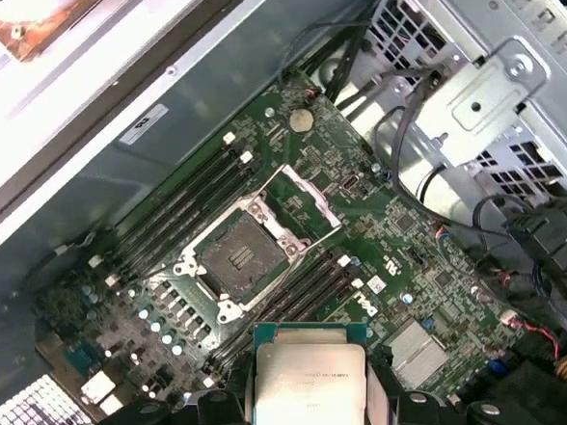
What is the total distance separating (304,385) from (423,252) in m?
0.213

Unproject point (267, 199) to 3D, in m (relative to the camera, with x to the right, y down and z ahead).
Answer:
(-0.013, -0.011, 0.325)

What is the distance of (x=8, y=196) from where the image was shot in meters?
0.172

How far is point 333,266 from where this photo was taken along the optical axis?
31.9 centimetres

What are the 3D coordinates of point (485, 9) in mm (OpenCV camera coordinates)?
(129, -130, 242)

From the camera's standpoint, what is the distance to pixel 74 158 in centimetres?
17.3

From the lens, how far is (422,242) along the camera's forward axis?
32.4cm

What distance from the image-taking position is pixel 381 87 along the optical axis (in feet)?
1.108

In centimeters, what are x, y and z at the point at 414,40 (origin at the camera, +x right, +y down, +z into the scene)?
(9.6, -12.6, 27.8)

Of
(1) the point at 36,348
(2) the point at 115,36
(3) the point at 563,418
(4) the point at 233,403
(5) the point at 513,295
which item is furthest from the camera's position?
(2) the point at 115,36

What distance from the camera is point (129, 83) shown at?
0.171m

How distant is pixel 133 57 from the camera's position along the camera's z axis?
1.118 ft

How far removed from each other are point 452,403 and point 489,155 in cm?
21.1

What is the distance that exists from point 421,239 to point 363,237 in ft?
0.165

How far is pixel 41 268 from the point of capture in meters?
0.274

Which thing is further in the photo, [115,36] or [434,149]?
[115,36]

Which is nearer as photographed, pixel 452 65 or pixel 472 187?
pixel 452 65

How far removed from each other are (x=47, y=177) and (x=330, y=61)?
9.95 inches

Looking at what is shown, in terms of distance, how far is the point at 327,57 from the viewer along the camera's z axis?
339 millimetres

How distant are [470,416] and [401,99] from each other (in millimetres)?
287

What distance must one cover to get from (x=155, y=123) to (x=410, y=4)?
0.590 feet

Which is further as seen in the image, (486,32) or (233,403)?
(486,32)

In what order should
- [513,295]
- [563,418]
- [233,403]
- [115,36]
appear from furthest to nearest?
[115,36] → [513,295] → [563,418] → [233,403]
